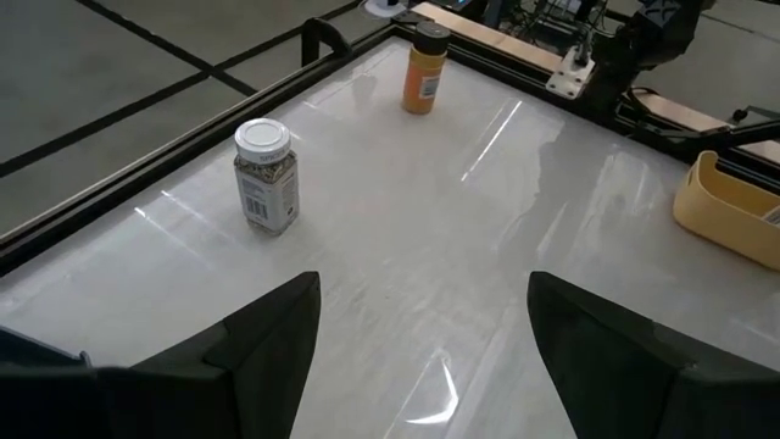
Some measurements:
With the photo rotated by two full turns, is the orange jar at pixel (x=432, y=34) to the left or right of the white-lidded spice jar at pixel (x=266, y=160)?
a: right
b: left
a
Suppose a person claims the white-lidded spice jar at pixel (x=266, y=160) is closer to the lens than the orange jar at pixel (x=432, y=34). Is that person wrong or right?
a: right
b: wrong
a
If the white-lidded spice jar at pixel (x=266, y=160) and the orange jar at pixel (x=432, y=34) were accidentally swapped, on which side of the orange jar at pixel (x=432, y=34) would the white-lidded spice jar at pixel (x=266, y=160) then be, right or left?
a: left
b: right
b
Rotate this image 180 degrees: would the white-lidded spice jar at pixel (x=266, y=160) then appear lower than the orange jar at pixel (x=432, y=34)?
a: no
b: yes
a
